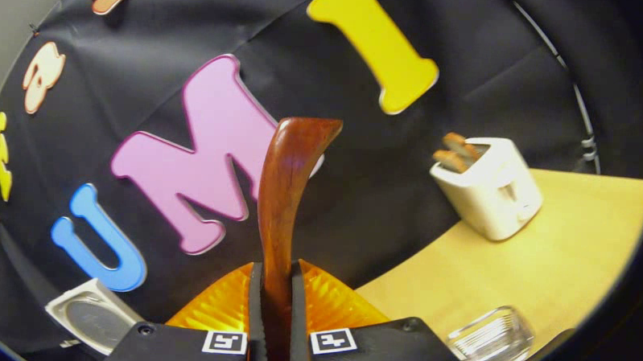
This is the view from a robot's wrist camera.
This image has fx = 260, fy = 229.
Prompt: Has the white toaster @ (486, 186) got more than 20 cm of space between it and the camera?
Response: yes

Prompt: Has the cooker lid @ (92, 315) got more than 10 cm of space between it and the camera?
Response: yes

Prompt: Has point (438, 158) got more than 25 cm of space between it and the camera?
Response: yes

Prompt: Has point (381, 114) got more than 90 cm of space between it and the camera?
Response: no

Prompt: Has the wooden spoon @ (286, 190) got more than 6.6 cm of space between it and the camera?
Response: yes

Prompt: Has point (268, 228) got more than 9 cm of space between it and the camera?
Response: yes

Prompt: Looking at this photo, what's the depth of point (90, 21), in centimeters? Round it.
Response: 36 cm

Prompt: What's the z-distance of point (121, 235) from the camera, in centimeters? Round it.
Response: 44 cm

